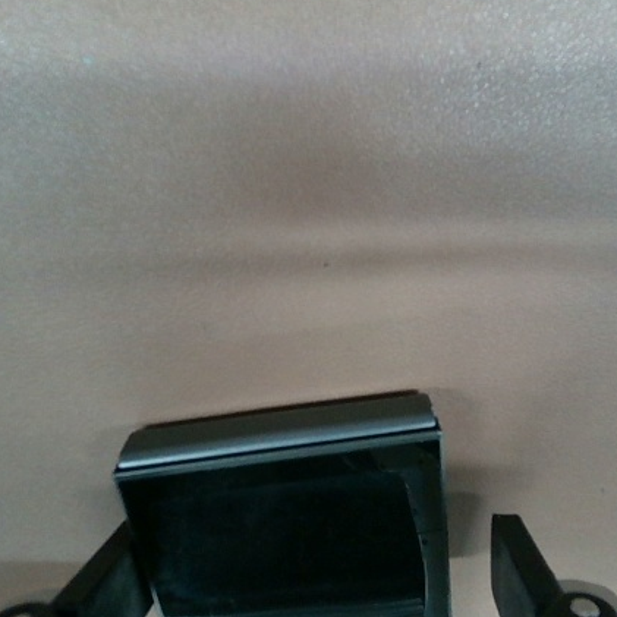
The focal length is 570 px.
gap between jaw tips and the small black folded phone at (286, 534)? Reply in plain English.
=> roughly 0.035 meters
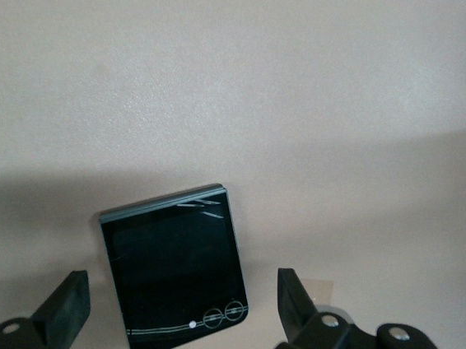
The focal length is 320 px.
gap between jaw tips and the small black folded phone at (174, 272)? Reply in plain English.
=> roughly 0.018 meters
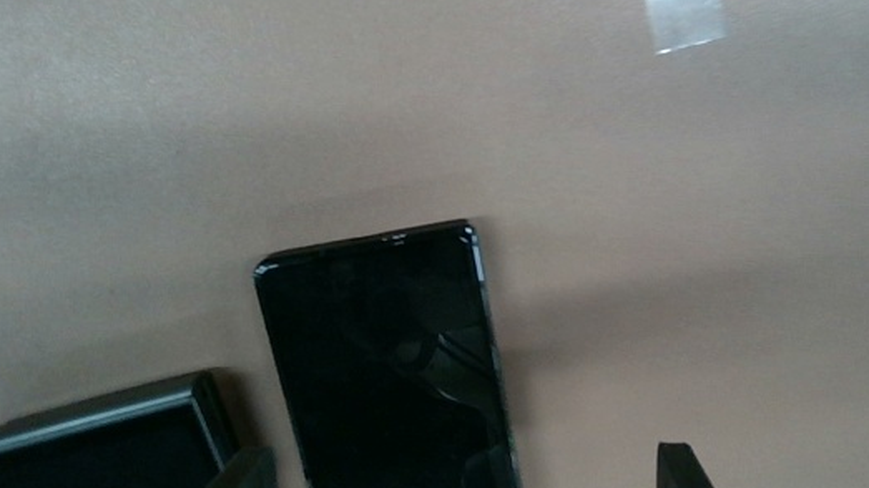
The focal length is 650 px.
gap between jaw tips and the folded phone? Reply in plain English.
=> roughly 0.132 meters
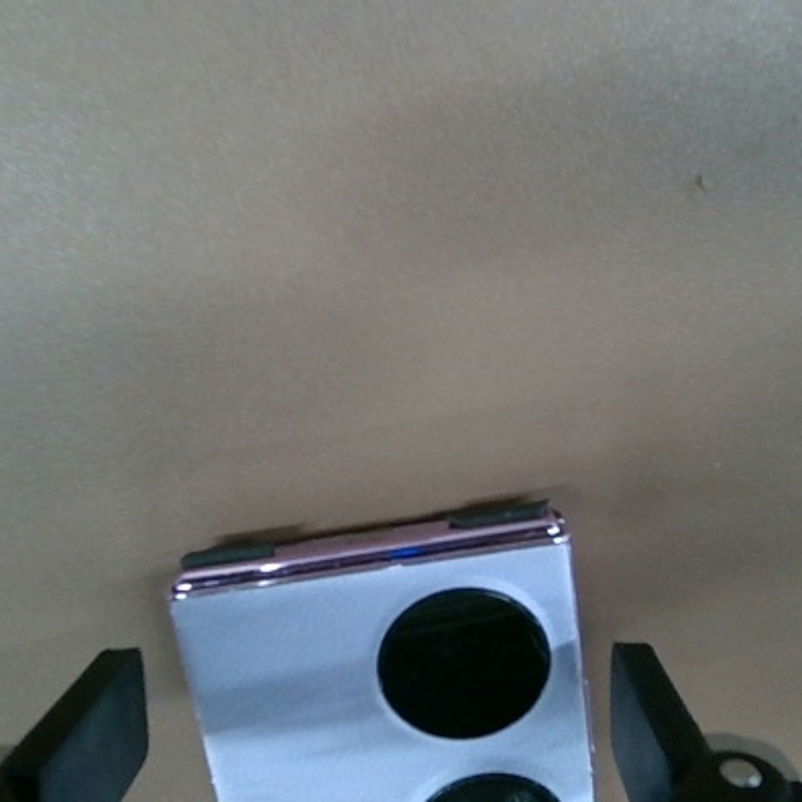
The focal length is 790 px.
gap between jaw tips and the small lilac-white phone at (324, 680)? Reply in plain English.
=> roughly 0.019 meters
